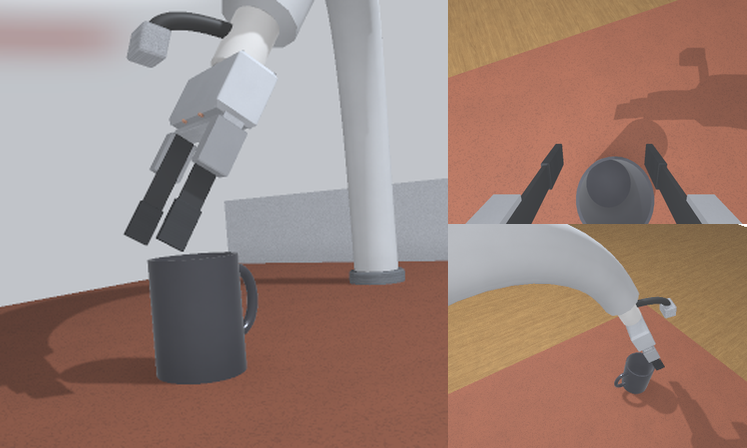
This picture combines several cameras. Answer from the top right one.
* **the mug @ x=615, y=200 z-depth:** 214 millimetres
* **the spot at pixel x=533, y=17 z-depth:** 1340 millimetres
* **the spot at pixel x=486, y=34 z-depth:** 1282 millimetres
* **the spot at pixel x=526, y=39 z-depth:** 1267 millimetres
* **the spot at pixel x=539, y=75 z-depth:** 288 millimetres
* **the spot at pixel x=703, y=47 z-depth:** 309 millimetres
